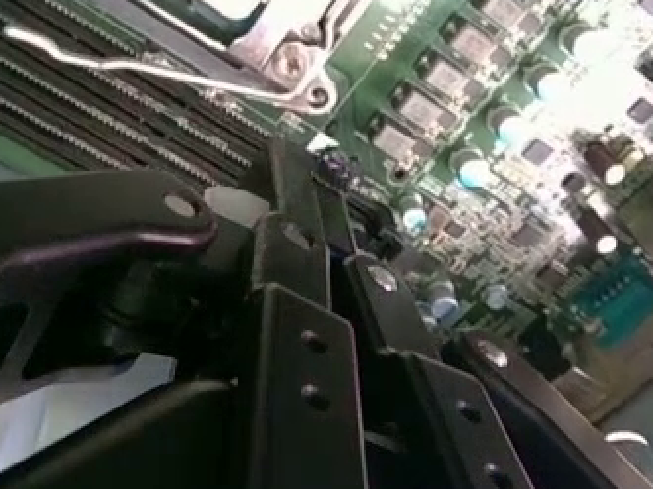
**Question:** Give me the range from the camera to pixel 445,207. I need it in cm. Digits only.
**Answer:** 22.4

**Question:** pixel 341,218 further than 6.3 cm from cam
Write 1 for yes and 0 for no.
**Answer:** 1

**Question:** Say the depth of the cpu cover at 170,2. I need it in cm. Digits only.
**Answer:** 18.2

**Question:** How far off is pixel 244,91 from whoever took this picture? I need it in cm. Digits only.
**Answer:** 19.9

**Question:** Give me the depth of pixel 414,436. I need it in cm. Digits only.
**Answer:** 9.3

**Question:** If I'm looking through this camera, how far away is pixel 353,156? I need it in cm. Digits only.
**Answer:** 21.2

